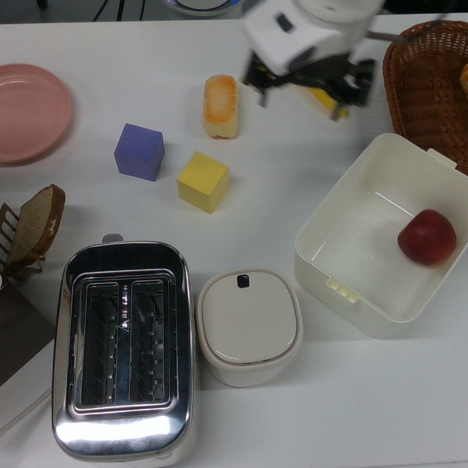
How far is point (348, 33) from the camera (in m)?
0.538
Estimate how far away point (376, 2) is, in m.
0.517
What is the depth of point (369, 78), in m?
0.638
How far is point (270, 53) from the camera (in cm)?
53.2
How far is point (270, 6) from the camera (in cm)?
53.8
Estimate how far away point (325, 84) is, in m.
0.652
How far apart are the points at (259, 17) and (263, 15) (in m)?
0.005
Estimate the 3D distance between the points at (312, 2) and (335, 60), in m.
0.089
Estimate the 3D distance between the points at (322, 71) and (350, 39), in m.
0.059
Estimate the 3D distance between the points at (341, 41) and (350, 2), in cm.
4.9
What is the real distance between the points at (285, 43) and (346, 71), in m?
0.135
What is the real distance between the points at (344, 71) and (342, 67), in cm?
2.4
